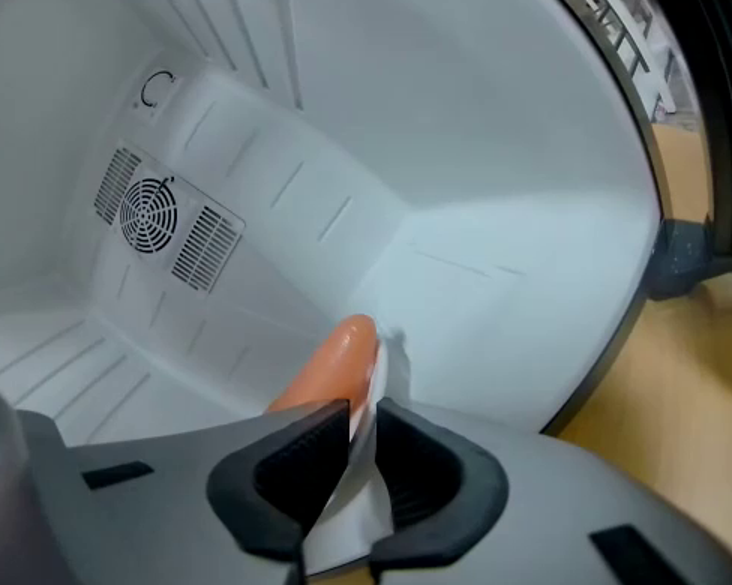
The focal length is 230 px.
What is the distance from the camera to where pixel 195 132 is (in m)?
0.171

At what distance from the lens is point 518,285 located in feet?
0.299

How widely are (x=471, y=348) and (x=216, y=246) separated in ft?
0.819

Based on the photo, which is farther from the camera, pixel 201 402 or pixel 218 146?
pixel 201 402

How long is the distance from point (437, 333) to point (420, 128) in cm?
11.7

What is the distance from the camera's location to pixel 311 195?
0.713ft

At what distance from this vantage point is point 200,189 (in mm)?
191

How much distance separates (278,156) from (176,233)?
13.8 centimetres

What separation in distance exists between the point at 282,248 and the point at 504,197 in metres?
0.204

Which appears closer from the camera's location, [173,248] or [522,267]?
[522,267]

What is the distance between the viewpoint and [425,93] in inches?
3.29

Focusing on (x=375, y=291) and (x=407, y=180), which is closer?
(x=407, y=180)

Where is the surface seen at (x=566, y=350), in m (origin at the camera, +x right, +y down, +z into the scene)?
(0.069, 0.020, 0.062)

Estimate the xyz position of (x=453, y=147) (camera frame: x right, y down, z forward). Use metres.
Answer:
(0.049, -0.081, 0.109)

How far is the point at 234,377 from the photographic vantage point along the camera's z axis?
256 mm

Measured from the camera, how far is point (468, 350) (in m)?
0.097

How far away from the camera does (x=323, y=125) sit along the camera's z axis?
17.6cm

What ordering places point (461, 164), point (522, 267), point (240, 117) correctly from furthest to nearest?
point (240, 117), point (461, 164), point (522, 267)

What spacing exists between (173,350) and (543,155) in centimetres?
38.2

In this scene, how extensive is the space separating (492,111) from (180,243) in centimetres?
28.7

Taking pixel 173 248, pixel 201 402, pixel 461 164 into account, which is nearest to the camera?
pixel 461 164

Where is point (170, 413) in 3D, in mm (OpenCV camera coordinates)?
(-241, 151, 207)

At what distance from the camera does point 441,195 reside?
0.170 m
